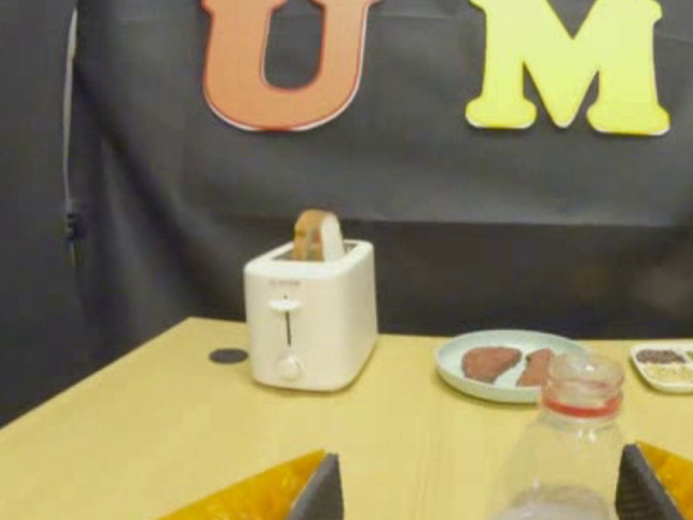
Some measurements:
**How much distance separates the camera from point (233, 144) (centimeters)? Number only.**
87.0

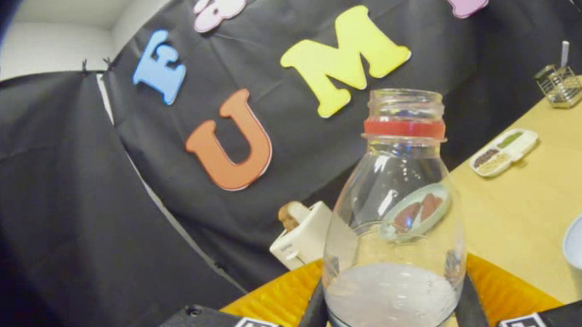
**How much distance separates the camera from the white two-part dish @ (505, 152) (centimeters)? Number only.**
49.4

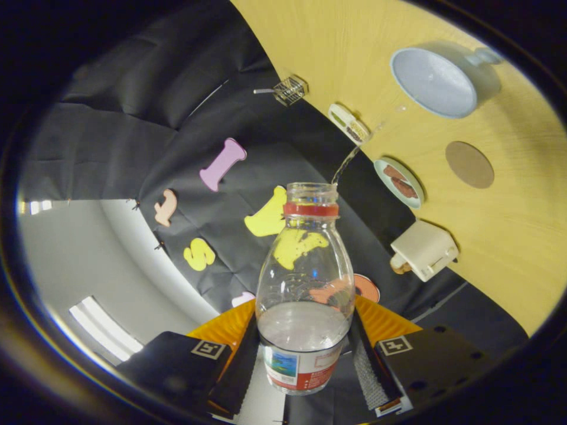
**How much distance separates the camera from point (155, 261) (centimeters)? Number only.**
125.7

